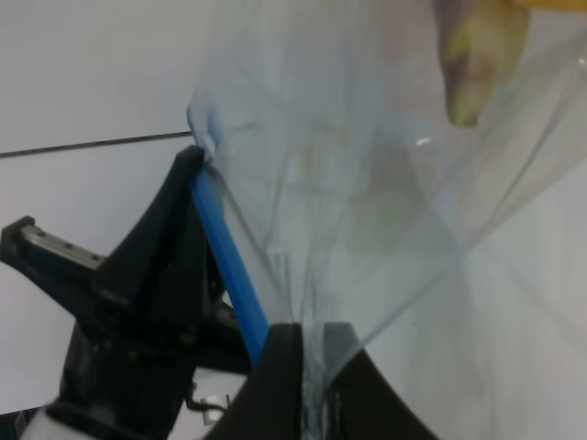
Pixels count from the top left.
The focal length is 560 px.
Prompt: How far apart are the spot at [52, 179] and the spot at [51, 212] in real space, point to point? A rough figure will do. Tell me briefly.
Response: Roughly 4 centimeters in a straight line.

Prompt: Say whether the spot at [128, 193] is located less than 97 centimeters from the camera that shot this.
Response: Yes.

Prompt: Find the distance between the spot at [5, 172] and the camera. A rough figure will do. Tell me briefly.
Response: 65 centimeters.

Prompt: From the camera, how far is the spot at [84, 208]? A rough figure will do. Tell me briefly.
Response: It's roughly 67 centimeters from the lens.

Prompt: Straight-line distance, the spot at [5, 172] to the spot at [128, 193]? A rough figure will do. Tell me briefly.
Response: They're about 14 centimeters apart.

